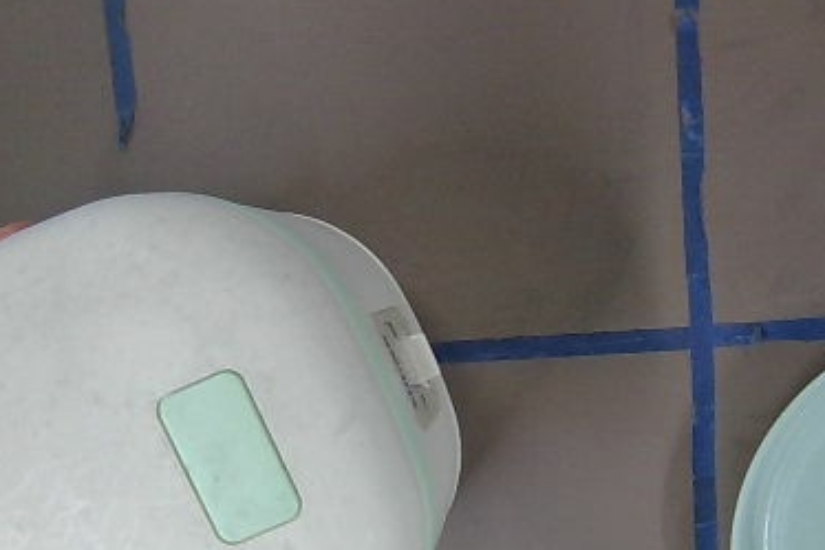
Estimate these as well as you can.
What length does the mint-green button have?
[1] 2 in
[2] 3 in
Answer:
1
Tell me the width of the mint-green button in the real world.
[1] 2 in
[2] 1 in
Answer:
2
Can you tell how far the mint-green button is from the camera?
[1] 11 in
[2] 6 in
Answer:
1
